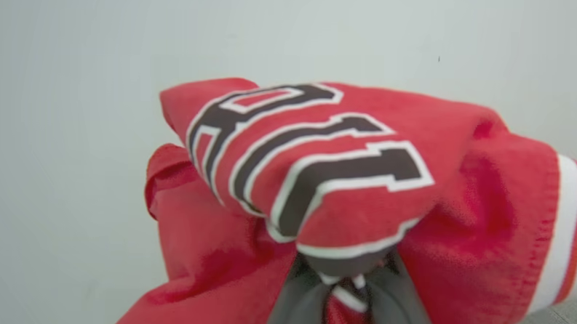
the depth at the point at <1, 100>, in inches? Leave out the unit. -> 20.2
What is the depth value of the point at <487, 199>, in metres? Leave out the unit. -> 0.091
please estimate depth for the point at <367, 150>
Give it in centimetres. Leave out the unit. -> 8.3
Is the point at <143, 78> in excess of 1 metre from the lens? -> no
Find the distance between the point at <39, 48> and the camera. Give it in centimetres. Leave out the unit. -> 50.1
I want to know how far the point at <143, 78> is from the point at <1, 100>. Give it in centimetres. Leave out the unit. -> 17.9
